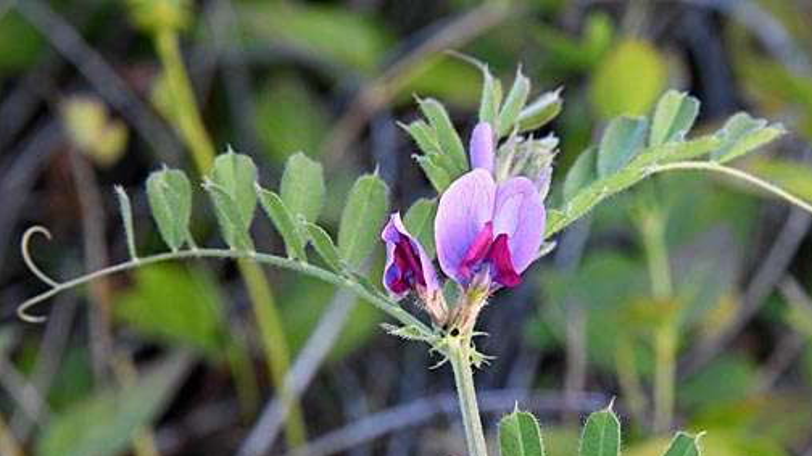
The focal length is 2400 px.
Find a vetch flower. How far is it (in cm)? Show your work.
Position in the image: (488, 221)
Edge pixels: (487, 124), (490, 286)
Size in the image = sqrt((490 - 487)**2 + (286 - 124)**2) = 162 px
Physical size ~ 2.3 cm
Distance = focal length * physical size / size in the image = 2400 * 2.3 / 162 = 34.1 cm
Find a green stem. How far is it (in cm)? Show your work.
Position in the image: (215, 253)
Edge pixels: (28, 263), (430, 331)
Size in the image = sqrt((430 - 28)**2 + (331 - 263)**2) = 408 px
Physical size ~ 6.0 cm
Distance = focal length * physical size / size in the image = 2400 * 6.0 / 408 = 35.3 cm
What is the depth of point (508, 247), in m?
0.344
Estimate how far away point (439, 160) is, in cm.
36.5
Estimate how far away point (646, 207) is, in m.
0.528
